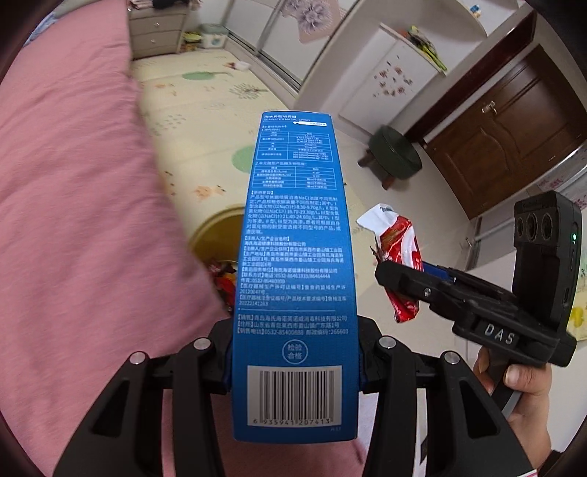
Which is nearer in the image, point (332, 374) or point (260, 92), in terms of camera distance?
point (332, 374)

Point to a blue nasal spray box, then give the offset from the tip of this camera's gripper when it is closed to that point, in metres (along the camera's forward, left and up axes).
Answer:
[294, 264], offset (-0.047, 0.000, 0.028)

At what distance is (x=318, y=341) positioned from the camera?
0.07 m

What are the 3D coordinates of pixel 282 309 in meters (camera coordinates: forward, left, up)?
(0.076, 0.004, -0.022)

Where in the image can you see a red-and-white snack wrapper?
(398,253)

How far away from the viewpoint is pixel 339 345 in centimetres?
7.2

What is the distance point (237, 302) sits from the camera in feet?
0.25

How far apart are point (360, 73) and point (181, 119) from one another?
941 mm

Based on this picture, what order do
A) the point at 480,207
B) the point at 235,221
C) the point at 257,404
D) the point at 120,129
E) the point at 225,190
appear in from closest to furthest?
1. the point at 257,404
2. the point at 120,129
3. the point at 235,221
4. the point at 225,190
5. the point at 480,207

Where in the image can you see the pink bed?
[73, 220]

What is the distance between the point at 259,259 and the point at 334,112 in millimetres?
1377

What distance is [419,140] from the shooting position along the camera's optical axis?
6.220 feet

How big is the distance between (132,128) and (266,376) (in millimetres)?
226

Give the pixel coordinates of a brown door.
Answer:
(514, 139)

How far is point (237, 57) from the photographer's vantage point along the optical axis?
118.2 centimetres

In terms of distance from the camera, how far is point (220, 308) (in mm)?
143

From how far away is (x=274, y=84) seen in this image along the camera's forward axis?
3.620ft

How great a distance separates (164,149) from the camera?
69.4 cm

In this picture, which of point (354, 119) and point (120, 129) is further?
point (354, 119)

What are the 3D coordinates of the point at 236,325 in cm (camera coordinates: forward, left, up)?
(7.3, 2.0, -2.8)

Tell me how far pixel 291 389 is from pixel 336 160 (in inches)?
4.12
